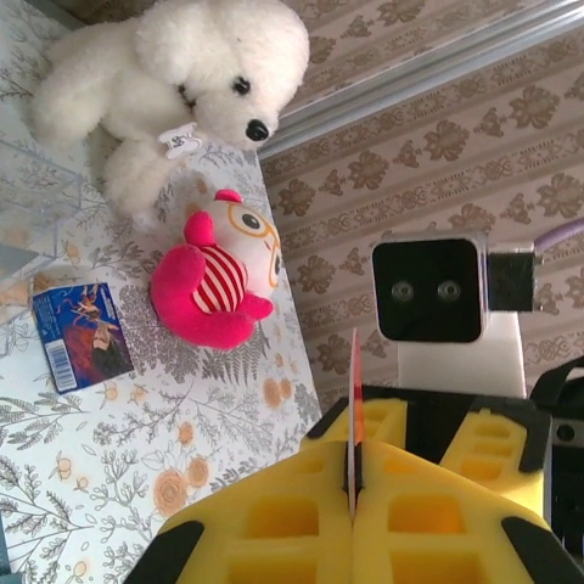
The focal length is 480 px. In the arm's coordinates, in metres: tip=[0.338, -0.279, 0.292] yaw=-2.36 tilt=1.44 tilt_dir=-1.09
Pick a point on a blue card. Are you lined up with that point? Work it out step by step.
Blue card: at (80, 335)
Going straight down, the gripper lands: left of the image
Error right in the image ≈ 0.070 m
Error up in the image ≈ 0.177 m
Image right, in the arm's axes = (cos(yaw), sin(yaw)) = (cos(-2.36), sin(-2.36)) = (-0.710, -0.704)
Image up, in the arm's axes = (-sin(yaw), cos(yaw)) = (0.704, -0.710)
Move = error right · image right + error up · image up = 0.070 · (-0.710, -0.704) + 0.177 · (0.704, -0.710) = (0.075, -0.175) m
New position = tip + move = (0.338, -0.279) + (0.075, -0.175) = (0.413, -0.454) m
Distance to move = √(0.075² + (-0.175)²) = 0.190 m
Lined up (within 0.02 m)? 0.190 ≥ 0.02, so no
